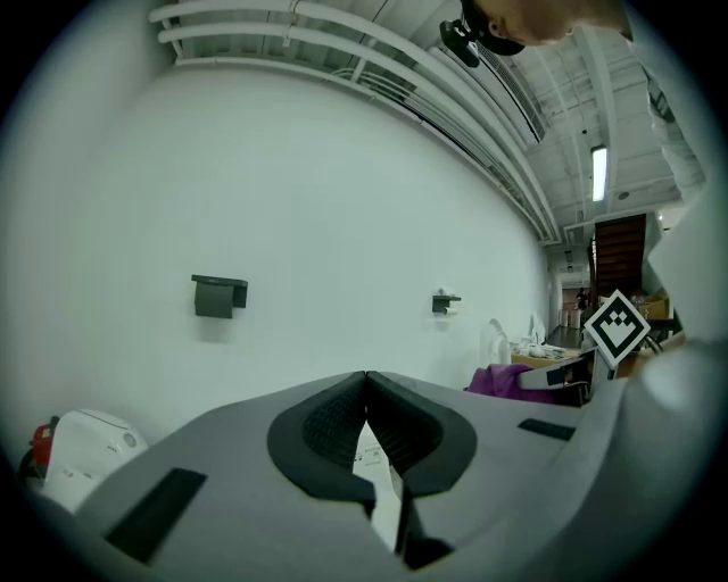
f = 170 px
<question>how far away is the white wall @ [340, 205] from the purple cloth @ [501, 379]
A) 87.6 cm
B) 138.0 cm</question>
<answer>A) 87.6 cm</answer>
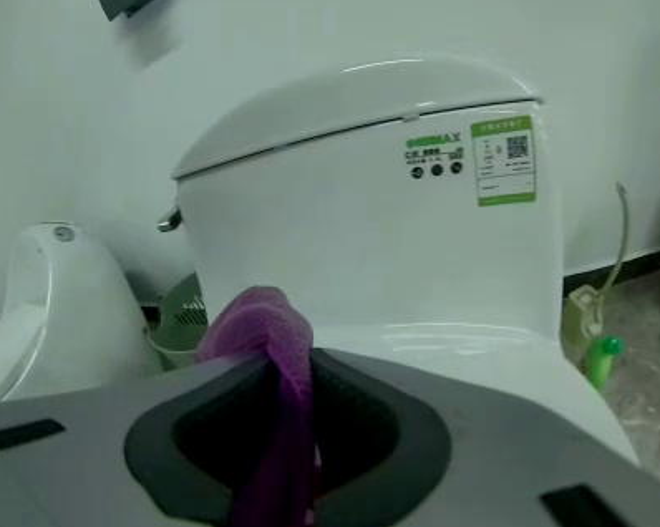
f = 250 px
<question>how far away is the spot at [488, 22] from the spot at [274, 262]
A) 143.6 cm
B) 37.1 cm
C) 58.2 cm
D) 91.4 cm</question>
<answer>C) 58.2 cm</answer>
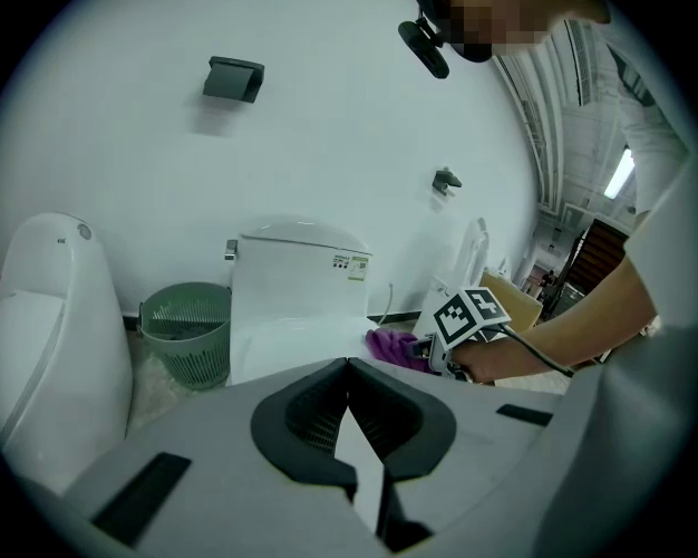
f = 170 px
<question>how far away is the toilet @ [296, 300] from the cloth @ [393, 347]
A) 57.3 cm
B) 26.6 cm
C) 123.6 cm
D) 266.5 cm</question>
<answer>B) 26.6 cm</answer>
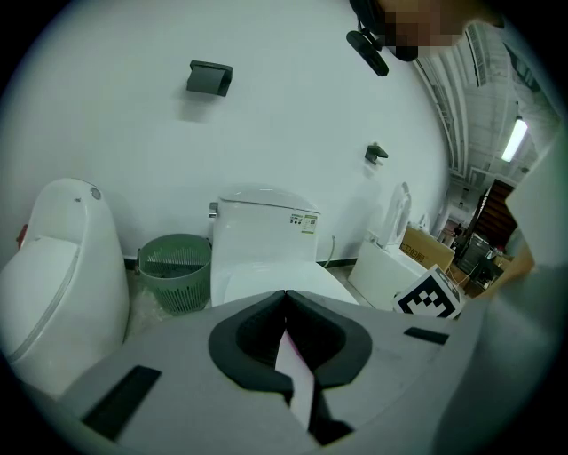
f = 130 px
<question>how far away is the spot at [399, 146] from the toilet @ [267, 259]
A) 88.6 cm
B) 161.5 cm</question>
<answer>B) 161.5 cm</answer>
